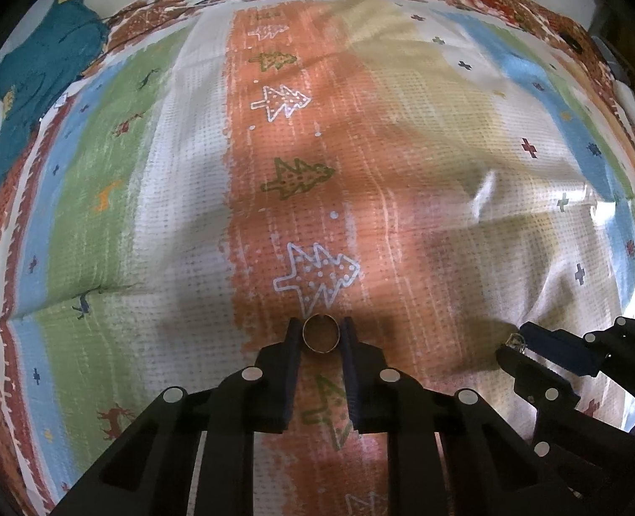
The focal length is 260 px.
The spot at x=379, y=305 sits 12.1 cm from the camera.
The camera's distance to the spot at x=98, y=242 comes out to 13.0 cm.
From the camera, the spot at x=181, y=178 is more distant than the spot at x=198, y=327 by 3.0 cm.
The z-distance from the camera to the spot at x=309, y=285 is 12.2 cm.
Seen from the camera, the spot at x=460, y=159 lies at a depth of 13.7 cm.
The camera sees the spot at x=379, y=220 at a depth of 12.5 cm.
